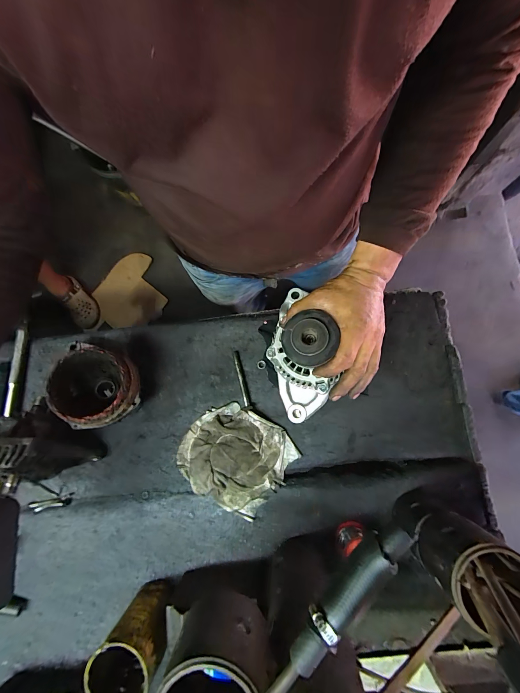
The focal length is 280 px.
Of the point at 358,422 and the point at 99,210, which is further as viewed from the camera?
the point at 99,210

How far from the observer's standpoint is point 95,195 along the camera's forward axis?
4.424 ft

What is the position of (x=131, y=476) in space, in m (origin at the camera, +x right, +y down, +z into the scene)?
(-0.208, 0.211, 0.460)

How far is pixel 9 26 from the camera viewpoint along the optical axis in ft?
0.47

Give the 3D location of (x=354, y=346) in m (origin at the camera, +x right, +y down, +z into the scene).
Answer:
(0.109, 0.000, 0.328)

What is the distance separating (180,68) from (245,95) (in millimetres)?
44

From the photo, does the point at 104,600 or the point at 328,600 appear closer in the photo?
the point at 328,600

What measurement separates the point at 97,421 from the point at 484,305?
1479 mm

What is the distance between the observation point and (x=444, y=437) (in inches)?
17.50

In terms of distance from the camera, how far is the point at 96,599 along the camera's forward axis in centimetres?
42.4

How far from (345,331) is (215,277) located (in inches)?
11.69

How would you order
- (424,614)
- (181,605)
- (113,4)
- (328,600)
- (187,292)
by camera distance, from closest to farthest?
(113,4), (328,600), (181,605), (424,614), (187,292)

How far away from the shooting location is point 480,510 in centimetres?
42.5

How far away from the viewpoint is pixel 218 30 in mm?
160

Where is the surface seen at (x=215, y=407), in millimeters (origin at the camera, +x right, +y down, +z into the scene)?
(-76, 105, 486)

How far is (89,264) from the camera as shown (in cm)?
131.2

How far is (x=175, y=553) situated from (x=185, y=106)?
0.55 m

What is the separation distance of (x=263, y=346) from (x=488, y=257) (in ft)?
4.16

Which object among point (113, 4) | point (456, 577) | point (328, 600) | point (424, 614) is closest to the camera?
point (113, 4)

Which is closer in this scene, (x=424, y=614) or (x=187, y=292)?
(x=424, y=614)

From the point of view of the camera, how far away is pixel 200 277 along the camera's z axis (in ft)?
1.81

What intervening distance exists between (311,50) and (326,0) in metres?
0.02

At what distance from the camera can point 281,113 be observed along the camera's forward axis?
0.20 meters
